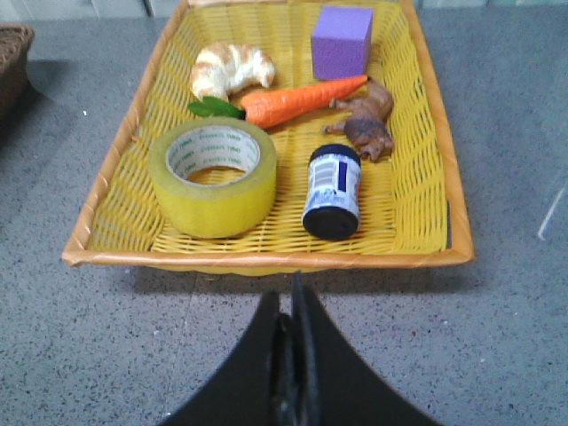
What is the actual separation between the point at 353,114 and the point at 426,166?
0.103m

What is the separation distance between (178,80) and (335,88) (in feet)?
0.580

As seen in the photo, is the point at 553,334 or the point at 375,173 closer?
the point at 553,334

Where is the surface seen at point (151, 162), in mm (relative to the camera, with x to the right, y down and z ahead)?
(-111, -34, 374)

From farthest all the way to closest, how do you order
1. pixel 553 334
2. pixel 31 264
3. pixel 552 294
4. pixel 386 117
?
pixel 386 117 → pixel 31 264 → pixel 552 294 → pixel 553 334

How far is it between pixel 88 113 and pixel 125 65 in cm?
11.1

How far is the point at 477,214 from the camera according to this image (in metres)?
0.395

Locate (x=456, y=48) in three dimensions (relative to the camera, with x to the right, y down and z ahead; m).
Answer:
(0.234, -0.206, 0.588)

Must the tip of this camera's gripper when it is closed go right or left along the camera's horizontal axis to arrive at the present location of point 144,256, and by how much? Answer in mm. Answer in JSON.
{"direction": "left", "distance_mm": 99}

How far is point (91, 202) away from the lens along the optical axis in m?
0.351

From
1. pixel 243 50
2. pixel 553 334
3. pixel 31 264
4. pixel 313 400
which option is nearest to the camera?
pixel 313 400

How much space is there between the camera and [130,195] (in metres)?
0.389

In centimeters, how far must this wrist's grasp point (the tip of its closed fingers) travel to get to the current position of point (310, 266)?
18.7

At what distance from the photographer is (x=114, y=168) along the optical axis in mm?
387

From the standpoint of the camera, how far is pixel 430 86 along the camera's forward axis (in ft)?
1.344

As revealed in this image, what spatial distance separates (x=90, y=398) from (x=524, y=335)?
1.030 feet

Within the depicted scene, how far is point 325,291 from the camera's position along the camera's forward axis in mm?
354

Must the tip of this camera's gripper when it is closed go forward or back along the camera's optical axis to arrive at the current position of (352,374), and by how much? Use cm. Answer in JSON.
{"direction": "back", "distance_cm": 4.3}

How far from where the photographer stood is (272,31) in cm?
56.1

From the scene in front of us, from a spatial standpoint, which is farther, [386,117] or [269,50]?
[269,50]

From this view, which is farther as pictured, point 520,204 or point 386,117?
point 386,117

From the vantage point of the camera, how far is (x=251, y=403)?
0.066 m

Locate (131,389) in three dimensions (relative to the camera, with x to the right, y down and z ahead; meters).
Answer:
(-0.106, 0.132, 0.313)

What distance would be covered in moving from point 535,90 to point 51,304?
1.812 ft

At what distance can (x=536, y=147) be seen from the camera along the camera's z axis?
0.449m

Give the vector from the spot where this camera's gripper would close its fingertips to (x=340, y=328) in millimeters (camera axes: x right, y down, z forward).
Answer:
(42, 64, 215)

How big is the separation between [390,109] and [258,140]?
6.36 inches
